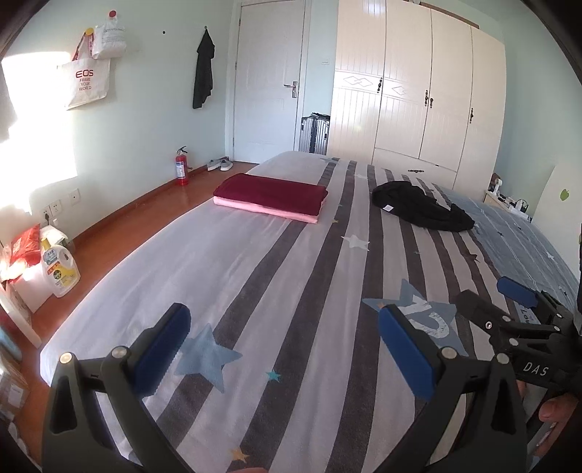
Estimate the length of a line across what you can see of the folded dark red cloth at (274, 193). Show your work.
Actual size ≈ 29.6 cm
Edge pixels: (220, 185), (322, 201)
Apparent size = sqrt((322 - 220)^2 + (201 - 185)^2) = 103 px
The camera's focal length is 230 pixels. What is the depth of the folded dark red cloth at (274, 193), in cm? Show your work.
Distance = focal length * actual size / apparent size = 230 * 29.6 / 103 = 66.1 cm
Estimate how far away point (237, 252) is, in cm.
45.9
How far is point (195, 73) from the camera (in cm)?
163.0
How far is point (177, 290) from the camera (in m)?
0.36
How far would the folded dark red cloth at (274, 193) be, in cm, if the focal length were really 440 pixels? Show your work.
Distance = focal length * actual size / apparent size = 440 * 29.6 / 103 = 126.4 cm
